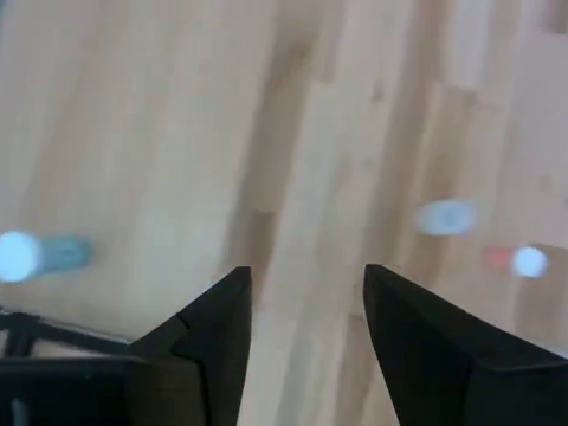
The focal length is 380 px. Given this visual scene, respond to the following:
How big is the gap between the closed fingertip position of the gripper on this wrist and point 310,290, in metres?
0.301

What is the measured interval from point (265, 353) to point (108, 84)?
0.957 feet

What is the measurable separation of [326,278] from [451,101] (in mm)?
233

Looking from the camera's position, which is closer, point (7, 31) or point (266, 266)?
point (7, 31)

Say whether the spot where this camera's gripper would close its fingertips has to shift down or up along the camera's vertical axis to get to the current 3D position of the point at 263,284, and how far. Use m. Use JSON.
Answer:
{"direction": "down", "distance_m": 0.055}

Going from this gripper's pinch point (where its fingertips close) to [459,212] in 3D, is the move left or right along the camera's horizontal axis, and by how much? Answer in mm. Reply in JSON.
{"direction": "right", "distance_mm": 151}

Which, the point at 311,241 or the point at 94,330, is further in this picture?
the point at 311,241

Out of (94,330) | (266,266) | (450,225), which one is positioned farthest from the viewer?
(266,266)

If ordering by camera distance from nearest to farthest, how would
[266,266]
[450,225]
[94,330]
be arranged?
[94,330] → [450,225] → [266,266]

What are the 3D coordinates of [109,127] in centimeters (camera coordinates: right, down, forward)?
(-12.2, -6.0, 26.4)

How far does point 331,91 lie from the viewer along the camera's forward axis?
417 mm

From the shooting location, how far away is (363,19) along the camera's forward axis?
1.385 ft

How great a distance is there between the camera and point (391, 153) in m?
0.413

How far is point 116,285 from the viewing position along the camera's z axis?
25.7 cm

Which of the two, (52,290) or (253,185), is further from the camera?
(253,185)

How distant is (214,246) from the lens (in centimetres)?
26.0

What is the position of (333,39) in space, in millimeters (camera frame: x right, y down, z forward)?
(53, -189, 421)

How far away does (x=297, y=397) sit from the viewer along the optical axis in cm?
39.6

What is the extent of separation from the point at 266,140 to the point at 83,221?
21.3cm

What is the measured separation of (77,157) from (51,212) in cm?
4.2

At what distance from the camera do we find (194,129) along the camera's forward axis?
10.41 inches

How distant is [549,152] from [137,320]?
17.10 inches

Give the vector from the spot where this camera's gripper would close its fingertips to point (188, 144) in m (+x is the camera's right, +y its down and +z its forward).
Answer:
(-0.073, -0.067, 0.154)

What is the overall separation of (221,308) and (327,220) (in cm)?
33.6

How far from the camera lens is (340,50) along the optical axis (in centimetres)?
42.0

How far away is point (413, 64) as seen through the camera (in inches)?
16.49

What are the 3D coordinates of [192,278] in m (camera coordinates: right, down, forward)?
(-0.063, 0.045, 0.258)
